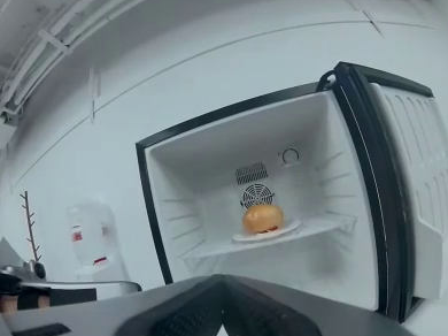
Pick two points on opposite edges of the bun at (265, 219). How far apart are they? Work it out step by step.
Real span ≈ 8.8 cm
Opposite edges: (242, 219), (283, 219)
Apparent span = 283 - 242 = 41 px
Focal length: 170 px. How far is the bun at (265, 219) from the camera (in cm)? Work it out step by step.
Distance = focal length · real span / apparent span = 170 · 8.8 / 41 = 36.5 cm
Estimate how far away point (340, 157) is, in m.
0.289
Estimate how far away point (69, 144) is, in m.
1.358
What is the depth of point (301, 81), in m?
0.910
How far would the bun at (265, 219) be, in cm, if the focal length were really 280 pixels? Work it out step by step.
Distance = focal length · real span / apparent span = 280 · 8.8 / 41 = 60.1 cm
